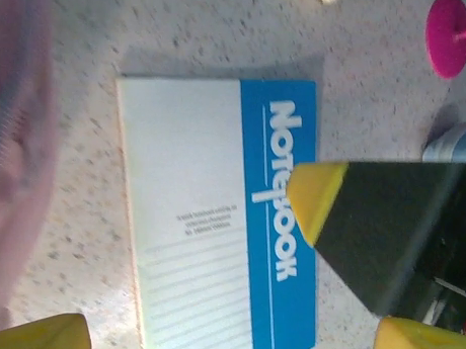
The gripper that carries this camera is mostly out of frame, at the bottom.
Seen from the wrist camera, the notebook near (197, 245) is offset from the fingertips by 2 centimetres to the left.
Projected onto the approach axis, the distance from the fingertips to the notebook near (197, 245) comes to 13 centimetres.
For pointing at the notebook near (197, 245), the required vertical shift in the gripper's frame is down.
